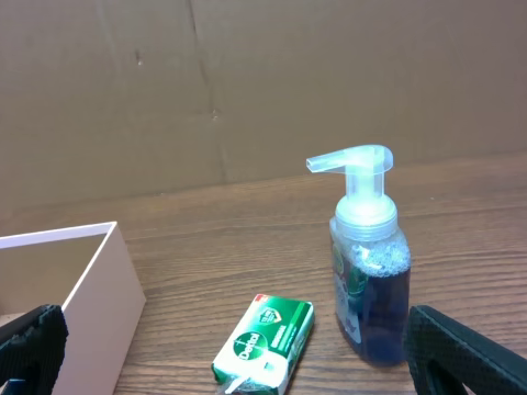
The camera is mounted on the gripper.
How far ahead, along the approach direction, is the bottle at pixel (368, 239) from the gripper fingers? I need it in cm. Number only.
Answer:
13
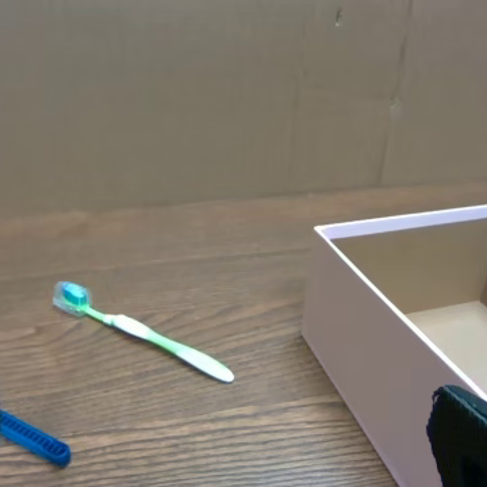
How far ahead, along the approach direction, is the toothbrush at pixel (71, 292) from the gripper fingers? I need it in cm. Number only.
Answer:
26
